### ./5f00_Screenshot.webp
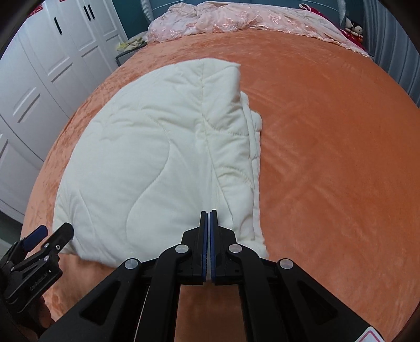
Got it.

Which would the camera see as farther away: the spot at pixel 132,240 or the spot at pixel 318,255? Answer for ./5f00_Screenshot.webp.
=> spot at pixel 318,255
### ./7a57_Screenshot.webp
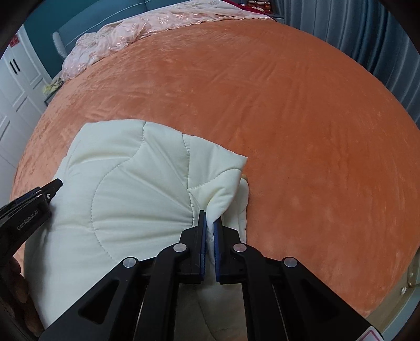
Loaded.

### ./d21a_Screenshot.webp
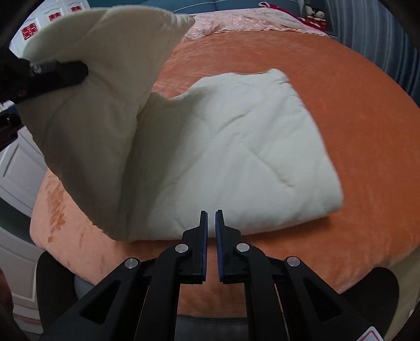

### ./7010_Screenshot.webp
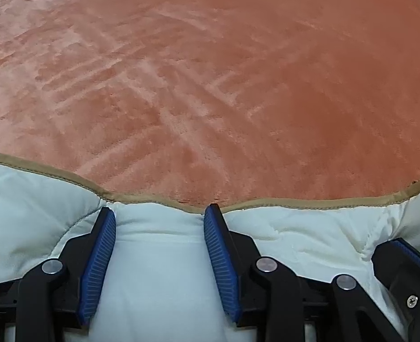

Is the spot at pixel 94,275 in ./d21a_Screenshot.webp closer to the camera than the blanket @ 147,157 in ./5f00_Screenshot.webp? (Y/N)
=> N
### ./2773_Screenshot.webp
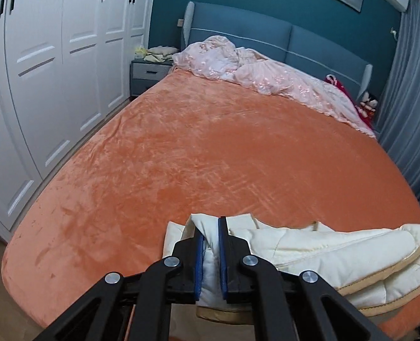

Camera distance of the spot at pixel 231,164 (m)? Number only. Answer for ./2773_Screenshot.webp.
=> 0.582
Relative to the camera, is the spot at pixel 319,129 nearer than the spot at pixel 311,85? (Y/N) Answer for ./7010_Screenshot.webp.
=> Y
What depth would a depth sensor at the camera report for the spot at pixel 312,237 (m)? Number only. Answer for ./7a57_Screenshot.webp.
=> 0.138
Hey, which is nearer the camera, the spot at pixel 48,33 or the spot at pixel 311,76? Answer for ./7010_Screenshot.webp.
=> spot at pixel 311,76
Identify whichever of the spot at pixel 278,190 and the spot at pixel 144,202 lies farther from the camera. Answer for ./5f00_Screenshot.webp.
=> spot at pixel 278,190
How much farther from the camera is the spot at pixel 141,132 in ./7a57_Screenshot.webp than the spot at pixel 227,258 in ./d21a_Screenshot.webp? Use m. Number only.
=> 0.064
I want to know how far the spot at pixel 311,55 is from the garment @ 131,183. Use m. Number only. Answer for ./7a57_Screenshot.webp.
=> 0.608
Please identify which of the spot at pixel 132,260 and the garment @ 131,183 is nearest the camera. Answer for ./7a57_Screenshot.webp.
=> spot at pixel 132,260
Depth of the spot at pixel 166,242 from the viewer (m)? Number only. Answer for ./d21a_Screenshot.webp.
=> 0.190
